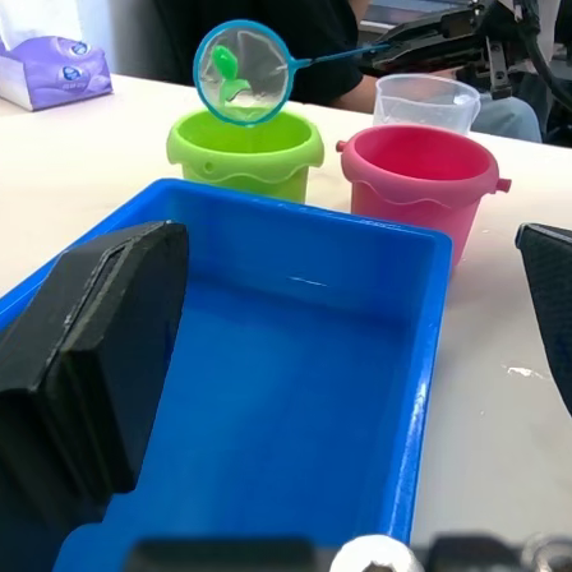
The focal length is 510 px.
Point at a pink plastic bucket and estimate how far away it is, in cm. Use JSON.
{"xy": [391, 179], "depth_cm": 33.5}
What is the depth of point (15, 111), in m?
0.65
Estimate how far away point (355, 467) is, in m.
0.24
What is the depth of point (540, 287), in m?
0.09
